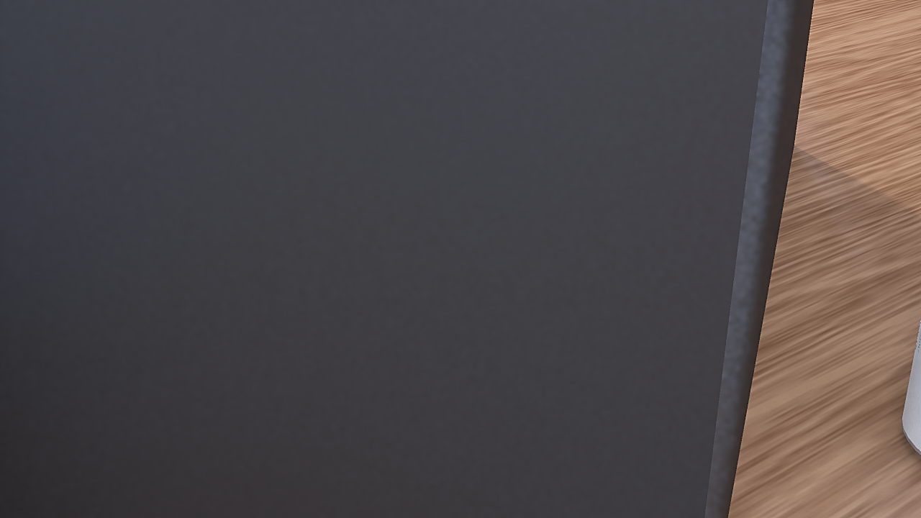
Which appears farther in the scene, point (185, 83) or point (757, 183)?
point (757, 183)

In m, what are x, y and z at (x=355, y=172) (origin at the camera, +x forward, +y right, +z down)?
(0.157, -0.013, -0.011)

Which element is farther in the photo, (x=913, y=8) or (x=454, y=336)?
(x=913, y=8)

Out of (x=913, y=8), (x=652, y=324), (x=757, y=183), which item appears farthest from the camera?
(x=913, y=8)

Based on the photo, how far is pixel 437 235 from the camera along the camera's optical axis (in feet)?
0.516

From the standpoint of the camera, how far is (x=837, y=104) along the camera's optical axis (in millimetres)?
604

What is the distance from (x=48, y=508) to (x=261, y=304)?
0.054 metres

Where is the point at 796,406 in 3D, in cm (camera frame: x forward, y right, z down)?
(34.0, 8.9, 3.9)

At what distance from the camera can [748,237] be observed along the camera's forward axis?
0.176 m

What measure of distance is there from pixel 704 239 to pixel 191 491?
83 mm

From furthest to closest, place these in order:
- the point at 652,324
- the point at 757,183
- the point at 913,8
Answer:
the point at 913,8, the point at 757,183, the point at 652,324

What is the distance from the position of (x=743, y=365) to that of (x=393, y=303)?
10.2 centimetres

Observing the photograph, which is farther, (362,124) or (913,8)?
(913,8)

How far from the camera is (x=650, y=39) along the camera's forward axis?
14.1cm

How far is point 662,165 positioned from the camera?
146mm

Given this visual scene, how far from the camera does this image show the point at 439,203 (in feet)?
0.510

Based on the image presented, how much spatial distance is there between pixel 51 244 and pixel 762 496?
7.38 inches

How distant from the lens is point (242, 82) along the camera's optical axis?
0.157 metres

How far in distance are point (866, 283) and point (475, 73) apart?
11.74 inches

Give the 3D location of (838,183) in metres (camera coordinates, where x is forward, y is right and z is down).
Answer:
(0.502, 0.147, -0.029)

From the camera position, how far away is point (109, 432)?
7.24 inches

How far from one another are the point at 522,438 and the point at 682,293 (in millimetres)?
30

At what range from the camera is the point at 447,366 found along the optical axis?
0.164 m
